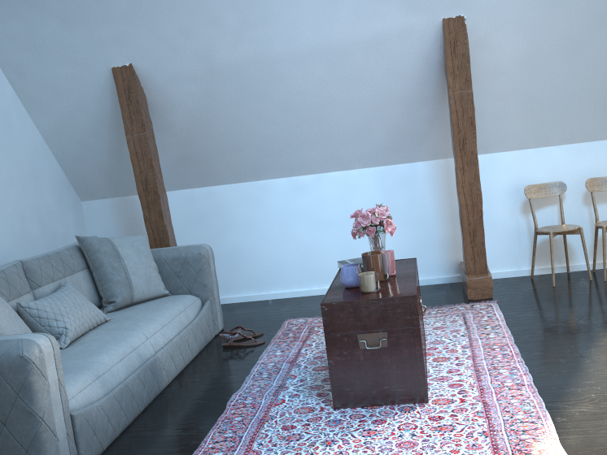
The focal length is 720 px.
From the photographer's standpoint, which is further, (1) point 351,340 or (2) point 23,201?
(2) point 23,201

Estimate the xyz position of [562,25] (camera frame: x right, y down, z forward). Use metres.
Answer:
(1.64, -1.28, 4.53)

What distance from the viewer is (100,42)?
15.6 ft

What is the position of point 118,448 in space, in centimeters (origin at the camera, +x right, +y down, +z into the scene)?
(-79, 95, 312)

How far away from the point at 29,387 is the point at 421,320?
1937 millimetres

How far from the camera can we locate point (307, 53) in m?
4.76

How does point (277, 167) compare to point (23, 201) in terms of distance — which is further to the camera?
point (277, 167)

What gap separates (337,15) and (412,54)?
0.58m

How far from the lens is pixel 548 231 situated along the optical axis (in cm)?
501

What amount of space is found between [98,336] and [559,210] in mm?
3430

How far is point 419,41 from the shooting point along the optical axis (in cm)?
465

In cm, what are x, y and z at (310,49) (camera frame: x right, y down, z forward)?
(5, -117, 473)

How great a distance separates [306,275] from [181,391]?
2.08 metres

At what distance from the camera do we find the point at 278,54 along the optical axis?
4.77 m

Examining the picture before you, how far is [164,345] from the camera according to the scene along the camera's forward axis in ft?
13.0

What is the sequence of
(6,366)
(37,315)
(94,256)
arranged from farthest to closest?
(94,256)
(37,315)
(6,366)

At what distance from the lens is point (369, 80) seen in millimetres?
4898

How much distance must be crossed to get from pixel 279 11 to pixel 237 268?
6.99ft

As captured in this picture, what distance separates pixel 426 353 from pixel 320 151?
2.05 meters

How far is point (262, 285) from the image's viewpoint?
577 cm

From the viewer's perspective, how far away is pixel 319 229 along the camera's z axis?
563cm

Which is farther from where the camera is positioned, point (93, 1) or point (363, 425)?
point (93, 1)

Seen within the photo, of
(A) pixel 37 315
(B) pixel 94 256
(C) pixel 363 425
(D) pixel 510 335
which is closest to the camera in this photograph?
(C) pixel 363 425
